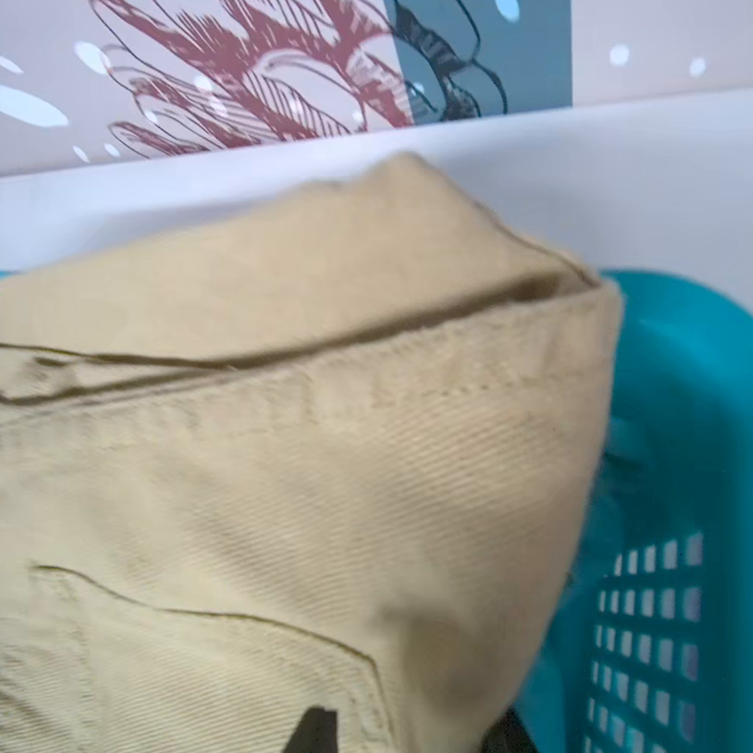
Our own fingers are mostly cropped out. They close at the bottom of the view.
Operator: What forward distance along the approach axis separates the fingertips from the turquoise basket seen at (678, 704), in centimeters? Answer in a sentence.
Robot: Looking down the gripper's axis, the fingertips are behind the turquoise basket seen at (678, 704) by 1.9cm.
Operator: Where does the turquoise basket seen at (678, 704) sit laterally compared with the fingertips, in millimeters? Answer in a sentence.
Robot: With respect to the gripper tips, the lateral displacement of the turquoise basket seen at (678, 704) is 64mm to the right.
